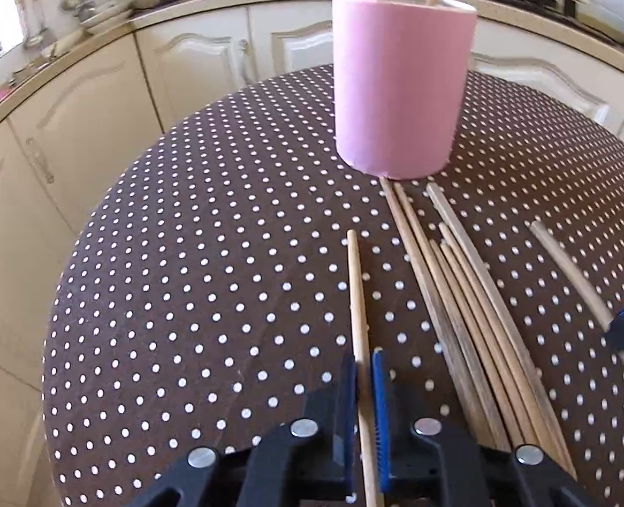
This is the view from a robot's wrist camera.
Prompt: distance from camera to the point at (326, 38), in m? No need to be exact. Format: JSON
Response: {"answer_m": 0.58}

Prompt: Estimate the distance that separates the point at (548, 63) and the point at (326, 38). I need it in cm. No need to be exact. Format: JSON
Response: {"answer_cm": 44}

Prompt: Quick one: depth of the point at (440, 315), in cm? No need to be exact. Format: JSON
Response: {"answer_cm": 14}

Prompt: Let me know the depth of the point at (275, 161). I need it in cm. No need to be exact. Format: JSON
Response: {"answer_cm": 22}

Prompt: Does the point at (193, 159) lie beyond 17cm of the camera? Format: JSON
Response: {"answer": true}

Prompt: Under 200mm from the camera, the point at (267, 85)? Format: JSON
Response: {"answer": false}

